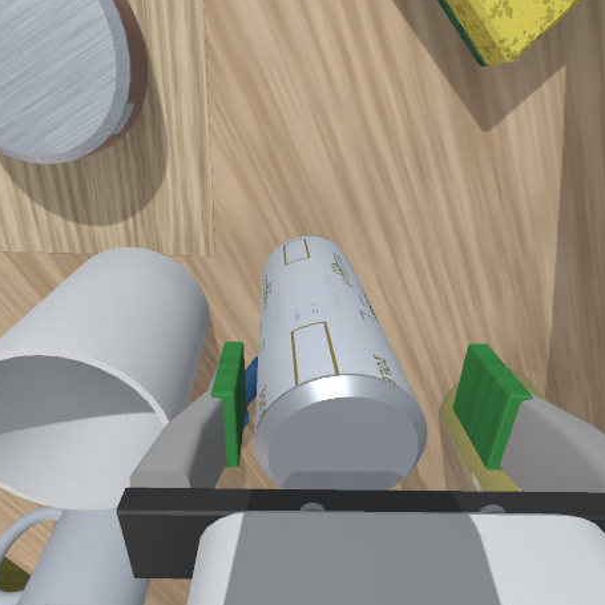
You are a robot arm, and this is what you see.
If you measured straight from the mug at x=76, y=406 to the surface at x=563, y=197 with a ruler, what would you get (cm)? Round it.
Roughly 29 centimeters.

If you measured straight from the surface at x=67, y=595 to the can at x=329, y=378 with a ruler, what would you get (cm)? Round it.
Roughly 22 centimeters.

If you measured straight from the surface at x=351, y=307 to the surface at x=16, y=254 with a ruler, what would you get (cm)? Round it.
Roughly 20 centimeters.

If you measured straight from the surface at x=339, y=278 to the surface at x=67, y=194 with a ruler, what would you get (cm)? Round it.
Roughly 15 centimeters.

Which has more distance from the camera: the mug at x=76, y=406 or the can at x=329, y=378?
That's the mug.

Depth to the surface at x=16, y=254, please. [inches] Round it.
9 inches or so.

